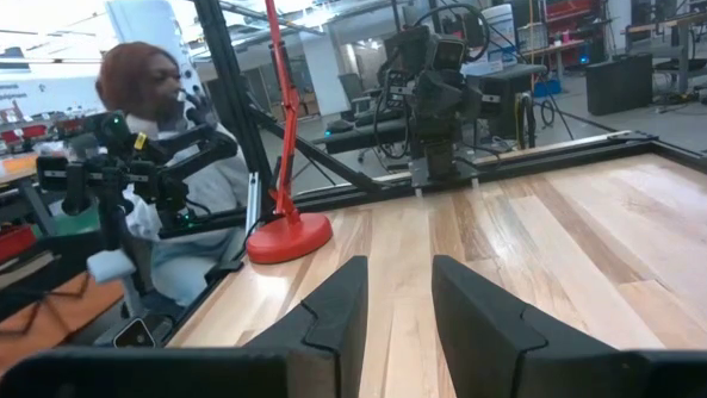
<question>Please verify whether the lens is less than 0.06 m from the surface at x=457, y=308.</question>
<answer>No.</answer>
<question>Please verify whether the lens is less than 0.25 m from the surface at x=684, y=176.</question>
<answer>No.</answer>
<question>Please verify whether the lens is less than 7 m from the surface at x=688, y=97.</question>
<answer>Yes.</answer>
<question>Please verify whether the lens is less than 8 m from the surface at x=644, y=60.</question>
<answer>Yes.</answer>
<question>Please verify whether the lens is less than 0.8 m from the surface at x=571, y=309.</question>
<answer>Yes.</answer>
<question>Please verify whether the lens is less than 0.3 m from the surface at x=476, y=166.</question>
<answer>No.</answer>
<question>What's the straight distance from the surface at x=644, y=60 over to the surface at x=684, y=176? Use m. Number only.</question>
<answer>4.416</answer>
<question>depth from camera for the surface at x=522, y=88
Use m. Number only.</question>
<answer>1.198</answer>
